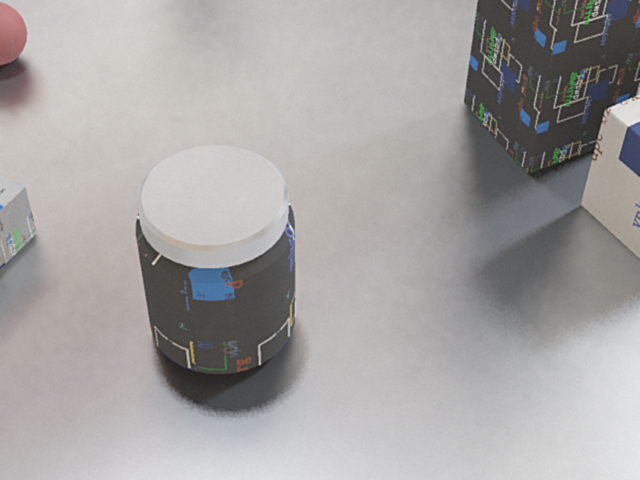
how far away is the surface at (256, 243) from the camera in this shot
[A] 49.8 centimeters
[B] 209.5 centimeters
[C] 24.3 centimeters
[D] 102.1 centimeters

[A]

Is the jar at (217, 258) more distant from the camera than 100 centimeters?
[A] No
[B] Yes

[A]

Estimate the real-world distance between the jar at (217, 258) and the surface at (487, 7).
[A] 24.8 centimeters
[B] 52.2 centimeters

[A]

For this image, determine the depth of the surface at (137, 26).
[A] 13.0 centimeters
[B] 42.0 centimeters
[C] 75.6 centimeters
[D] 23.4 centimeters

[C]

